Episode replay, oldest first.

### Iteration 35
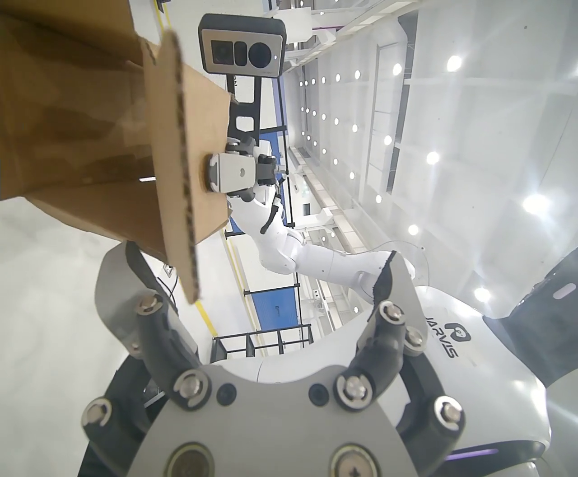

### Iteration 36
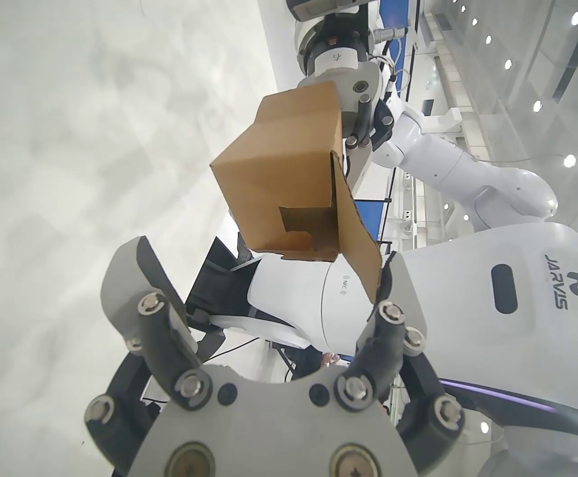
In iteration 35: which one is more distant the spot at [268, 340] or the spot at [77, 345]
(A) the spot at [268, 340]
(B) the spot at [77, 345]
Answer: (A) the spot at [268, 340]
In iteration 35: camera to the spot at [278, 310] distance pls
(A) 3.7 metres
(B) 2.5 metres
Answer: (A) 3.7 metres
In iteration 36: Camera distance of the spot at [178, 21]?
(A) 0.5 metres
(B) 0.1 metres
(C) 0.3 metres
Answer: (C) 0.3 metres
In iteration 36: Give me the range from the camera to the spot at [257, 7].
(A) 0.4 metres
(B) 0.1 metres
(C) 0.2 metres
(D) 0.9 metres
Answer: (A) 0.4 metres
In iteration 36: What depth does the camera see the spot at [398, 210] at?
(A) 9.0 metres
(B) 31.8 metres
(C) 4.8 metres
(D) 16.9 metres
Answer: (C) 4.8 metres
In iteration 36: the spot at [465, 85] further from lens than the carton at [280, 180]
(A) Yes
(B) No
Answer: (A) Yes
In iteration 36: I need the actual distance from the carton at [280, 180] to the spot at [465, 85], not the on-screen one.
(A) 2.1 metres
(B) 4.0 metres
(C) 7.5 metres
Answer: (C) 7.5 metres
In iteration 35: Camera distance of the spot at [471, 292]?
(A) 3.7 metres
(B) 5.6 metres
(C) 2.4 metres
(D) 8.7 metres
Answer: (A) 3.7 metres
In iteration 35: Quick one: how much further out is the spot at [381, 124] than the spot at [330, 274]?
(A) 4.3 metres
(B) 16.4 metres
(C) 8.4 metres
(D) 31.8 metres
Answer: (A) 4.3 metres
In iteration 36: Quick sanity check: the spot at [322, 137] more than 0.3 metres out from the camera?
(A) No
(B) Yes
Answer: (A) No
